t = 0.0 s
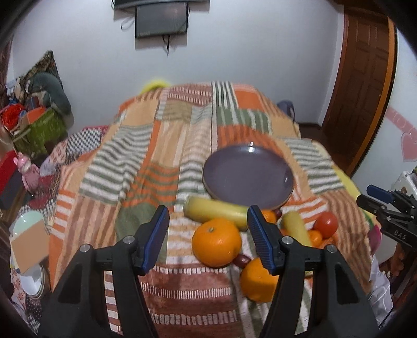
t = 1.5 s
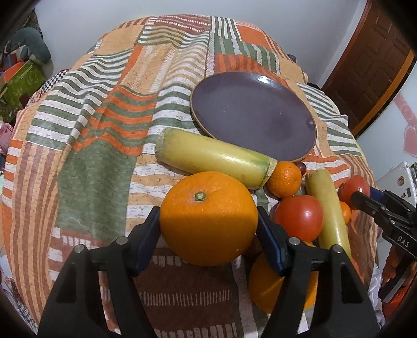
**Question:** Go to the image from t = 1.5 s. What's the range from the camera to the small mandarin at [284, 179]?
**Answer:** 5.4 inches

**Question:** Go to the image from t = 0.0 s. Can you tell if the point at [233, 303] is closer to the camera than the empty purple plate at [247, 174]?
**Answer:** yes

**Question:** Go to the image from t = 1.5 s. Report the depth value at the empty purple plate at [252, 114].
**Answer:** 8.6 inches

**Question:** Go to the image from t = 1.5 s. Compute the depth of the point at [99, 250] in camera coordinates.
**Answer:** 2.5 inches

